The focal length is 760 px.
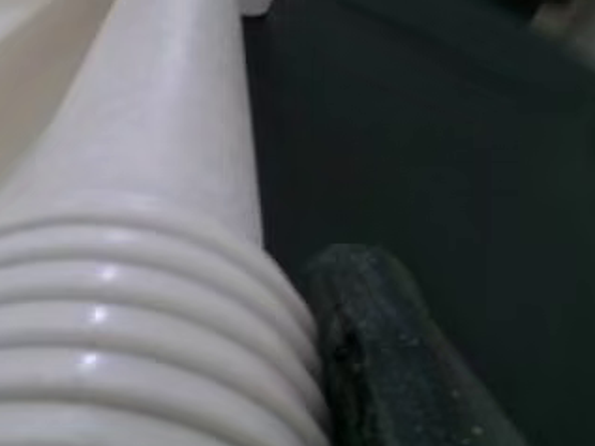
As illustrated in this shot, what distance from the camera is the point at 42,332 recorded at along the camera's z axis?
65mm

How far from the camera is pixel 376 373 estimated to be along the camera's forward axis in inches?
2.64

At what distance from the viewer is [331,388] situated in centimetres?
7.0

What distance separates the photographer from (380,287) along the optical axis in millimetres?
78

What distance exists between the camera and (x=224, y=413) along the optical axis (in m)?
0.063

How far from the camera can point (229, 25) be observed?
16.3 cm

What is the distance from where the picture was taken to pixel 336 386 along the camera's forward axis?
0.070 metres

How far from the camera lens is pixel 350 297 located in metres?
0.076

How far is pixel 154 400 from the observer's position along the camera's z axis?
0.063 m
